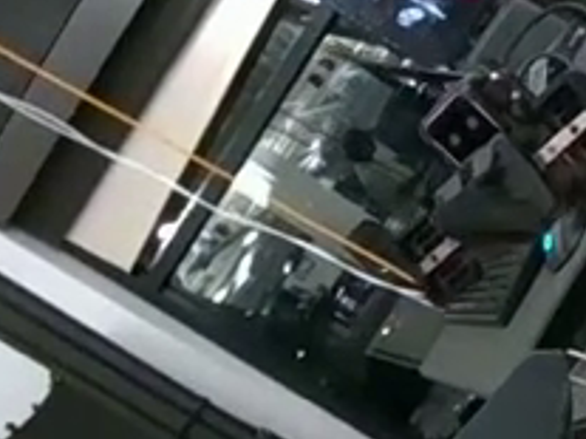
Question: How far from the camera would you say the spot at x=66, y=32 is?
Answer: 383 centimeters.

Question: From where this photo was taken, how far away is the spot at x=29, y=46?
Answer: 387 centimeters.

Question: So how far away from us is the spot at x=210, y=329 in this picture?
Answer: 395 centimeters.

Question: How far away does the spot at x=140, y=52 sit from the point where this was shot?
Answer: 382 centimeters.

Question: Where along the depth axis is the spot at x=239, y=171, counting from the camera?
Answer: 384 centimeters.

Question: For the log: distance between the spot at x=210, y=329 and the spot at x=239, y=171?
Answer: 67 centimeters.

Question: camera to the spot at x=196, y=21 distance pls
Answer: 377 centimeters.

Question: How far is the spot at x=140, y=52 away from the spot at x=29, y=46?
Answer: 42 centimeters.

